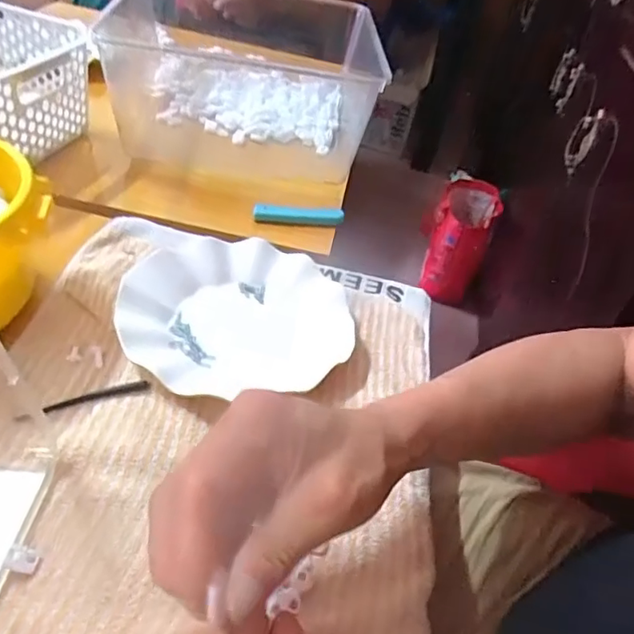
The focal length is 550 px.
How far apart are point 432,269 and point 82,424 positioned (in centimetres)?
107.4

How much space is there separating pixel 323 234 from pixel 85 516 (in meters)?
0.372

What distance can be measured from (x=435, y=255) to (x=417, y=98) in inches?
28.41

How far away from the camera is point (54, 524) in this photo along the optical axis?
32.0 centimetres

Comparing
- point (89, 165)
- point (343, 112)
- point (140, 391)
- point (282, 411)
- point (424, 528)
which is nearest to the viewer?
point (282, 411)

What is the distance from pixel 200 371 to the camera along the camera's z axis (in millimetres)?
412

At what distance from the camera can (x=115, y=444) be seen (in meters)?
0.363

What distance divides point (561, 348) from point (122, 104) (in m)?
0.594

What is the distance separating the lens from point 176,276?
467mm

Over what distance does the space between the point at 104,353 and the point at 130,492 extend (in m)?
0.118

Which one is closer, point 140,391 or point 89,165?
point 140,391

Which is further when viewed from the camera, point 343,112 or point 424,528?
point 343,112

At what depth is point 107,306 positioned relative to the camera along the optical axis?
0.447 meters

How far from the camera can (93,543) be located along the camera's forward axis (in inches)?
12.43

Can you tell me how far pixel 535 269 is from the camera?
1.258 meters

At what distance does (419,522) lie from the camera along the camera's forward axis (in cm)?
35.3

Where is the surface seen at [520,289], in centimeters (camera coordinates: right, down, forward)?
(47.1, -6.4, 127.0)

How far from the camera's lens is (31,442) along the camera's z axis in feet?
1.145

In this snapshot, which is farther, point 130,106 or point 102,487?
point 130,106

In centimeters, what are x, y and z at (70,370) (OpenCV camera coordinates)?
(-17.9, 3.9, 39.8)

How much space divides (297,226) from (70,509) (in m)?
0.364

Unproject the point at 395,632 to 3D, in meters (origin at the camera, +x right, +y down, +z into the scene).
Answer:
(0.044, 0.175, 0.304)

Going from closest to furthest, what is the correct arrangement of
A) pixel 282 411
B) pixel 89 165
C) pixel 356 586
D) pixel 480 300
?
pixel 282 411
pixel 356 586
pixel 89 165
pixel 480 300
